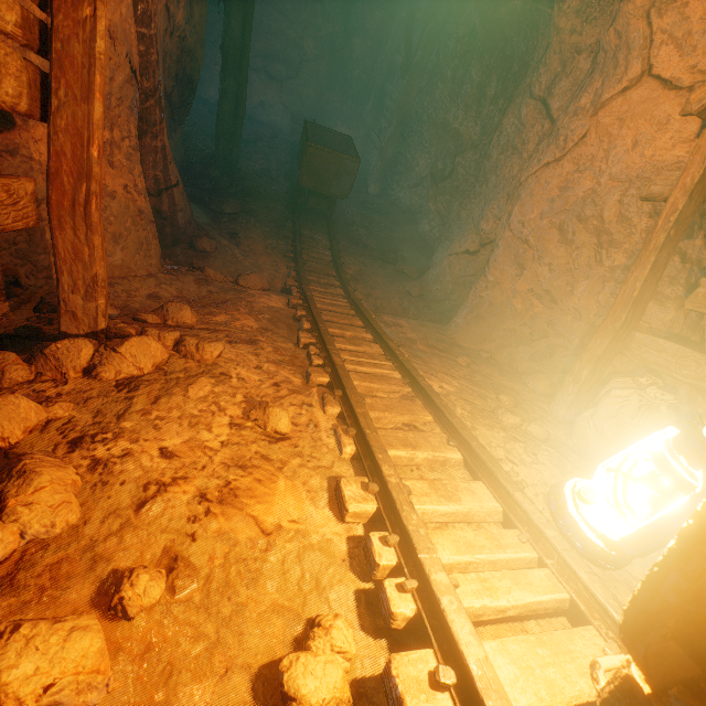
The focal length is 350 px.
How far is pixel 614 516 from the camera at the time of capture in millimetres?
901

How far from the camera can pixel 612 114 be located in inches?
153

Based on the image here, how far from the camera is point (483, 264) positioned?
19.1 feet

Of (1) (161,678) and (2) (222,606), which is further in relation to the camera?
(2) (222,606)

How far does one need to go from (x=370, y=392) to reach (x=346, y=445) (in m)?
0.91

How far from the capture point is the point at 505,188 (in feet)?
18.1

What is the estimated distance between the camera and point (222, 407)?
2.06 metres

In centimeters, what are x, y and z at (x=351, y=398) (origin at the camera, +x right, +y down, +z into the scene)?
(-1, 31, 237)

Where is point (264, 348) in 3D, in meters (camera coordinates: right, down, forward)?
(-0.80, -0.04, 3.19)

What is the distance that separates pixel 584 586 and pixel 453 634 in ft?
2.45

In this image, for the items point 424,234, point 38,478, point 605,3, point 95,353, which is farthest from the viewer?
point 424,234

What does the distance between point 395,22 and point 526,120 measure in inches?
322

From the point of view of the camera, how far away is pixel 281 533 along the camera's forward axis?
1538 millimetres

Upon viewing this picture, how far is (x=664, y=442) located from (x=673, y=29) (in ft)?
16.0

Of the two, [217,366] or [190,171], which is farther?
[190,171]

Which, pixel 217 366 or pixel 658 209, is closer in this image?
pixel 217 366

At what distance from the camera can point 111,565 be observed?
4.01 ft

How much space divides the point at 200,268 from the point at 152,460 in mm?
3468

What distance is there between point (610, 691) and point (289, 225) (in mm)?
7161

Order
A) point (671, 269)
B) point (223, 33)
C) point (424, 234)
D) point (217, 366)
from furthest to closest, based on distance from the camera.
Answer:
point (424, 234), point (223, 33), point (671, 269), point (217, 366)

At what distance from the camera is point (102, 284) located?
7.16 feet

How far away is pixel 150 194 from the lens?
4.51 m

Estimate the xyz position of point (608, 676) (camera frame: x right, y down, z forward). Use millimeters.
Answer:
(875, 1110, 1210)
